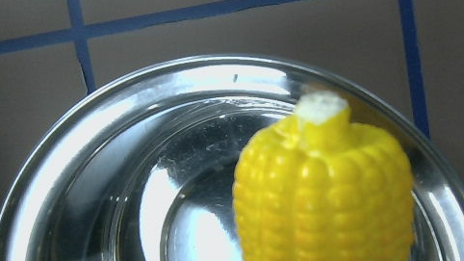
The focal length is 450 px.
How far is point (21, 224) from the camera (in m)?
0.219
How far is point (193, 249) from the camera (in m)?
0.311
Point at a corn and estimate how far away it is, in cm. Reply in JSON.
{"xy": [322, 187], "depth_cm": 10.3}
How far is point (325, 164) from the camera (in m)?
0.105
